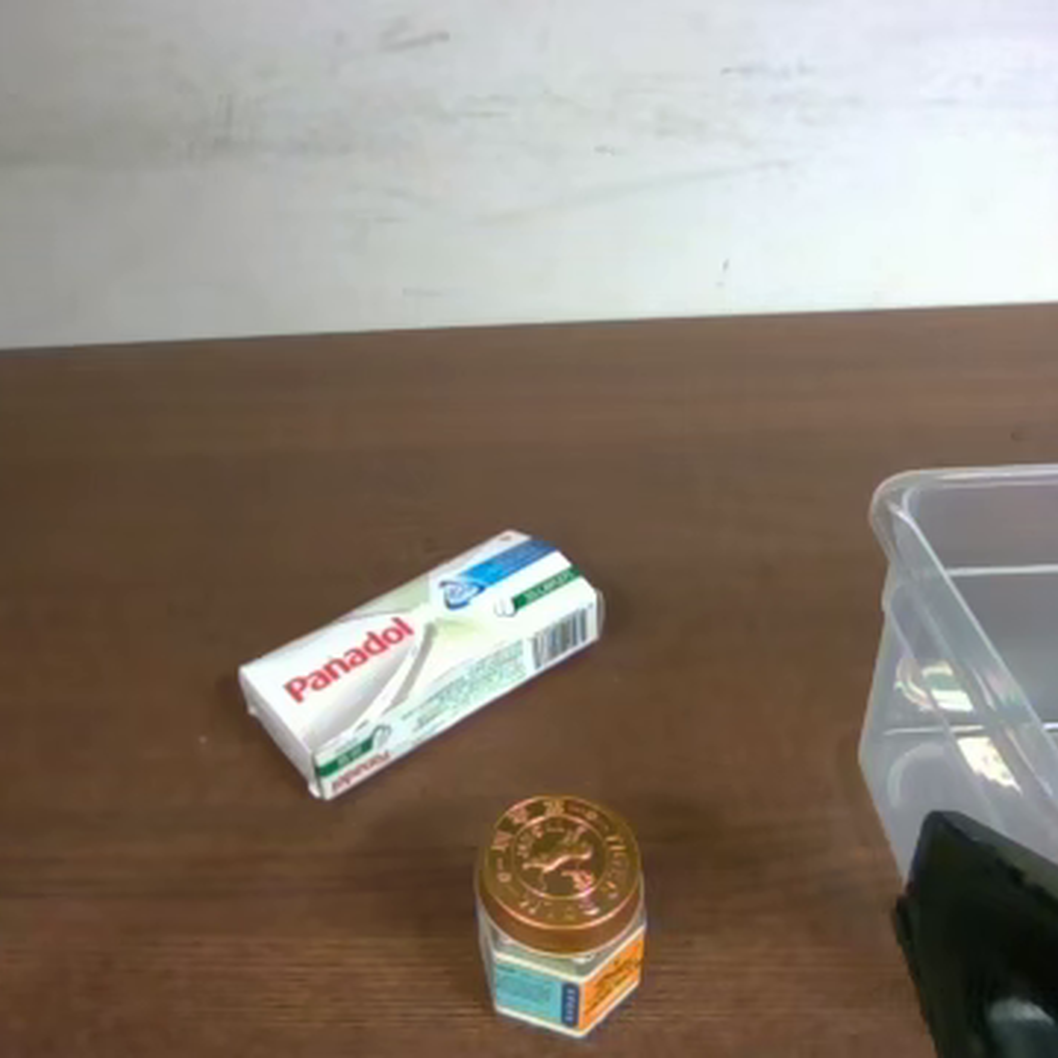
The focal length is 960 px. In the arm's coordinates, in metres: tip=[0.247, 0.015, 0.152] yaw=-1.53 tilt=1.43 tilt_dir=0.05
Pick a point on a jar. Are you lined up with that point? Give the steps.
Jar: pixel (556, 865)
Where the gripper would land if lowered straight down: below the picture
Error right in the picture ≈ 0.019 m
Error up in the picture ≈ 0.081 m
Picture right, in the arm's axes = (cos(yaw), sin(yaw)) = (cos(-1.53), sin(-1.53)) = (0.041, -0.999)
Picture up, in the arm's axes = (-sin(yaw), cos(yaw)) = (0.999, 0.041)
Move = error right · picture right + error up · picture up = 0.019 · (0.041, -0.999) + 0.081 · (0.999, 0.041) = (0.082, -0.016) m
New position = tip + move = (0.247, 0.015) + (0.082, -0.016) = (0.329, -0.001) m
Distance to move = √(0.082² + (-0.016)²) = 0.084 m
Lined up (within 0.02 m)? 0.084 ≥ 0.02, so no
